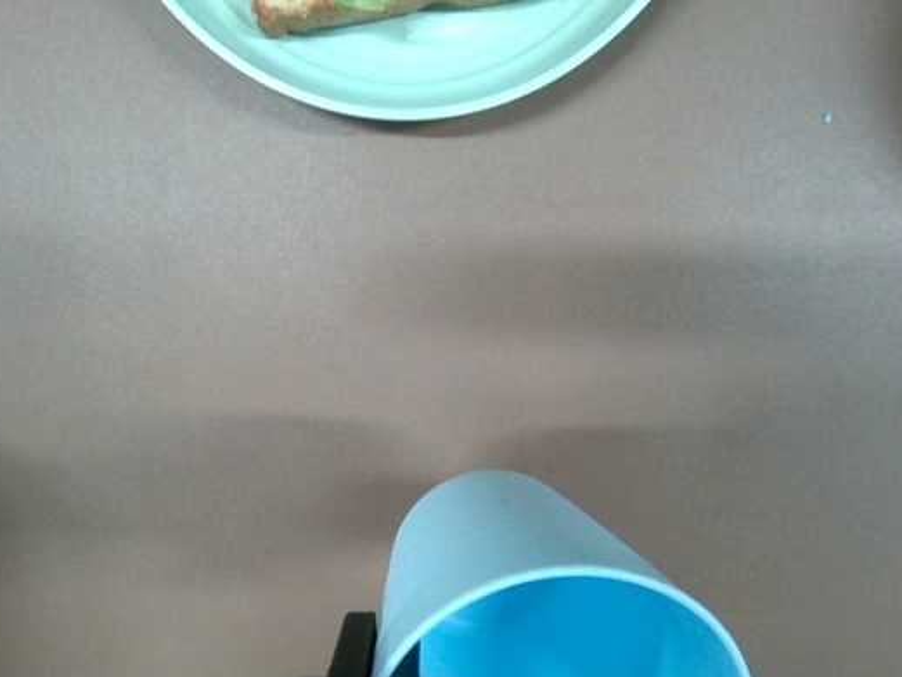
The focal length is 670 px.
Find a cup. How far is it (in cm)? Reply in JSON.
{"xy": [527, 605], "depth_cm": 21.7}
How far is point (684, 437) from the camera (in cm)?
26.6
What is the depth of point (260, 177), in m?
0.244
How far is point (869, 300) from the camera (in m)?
0.249
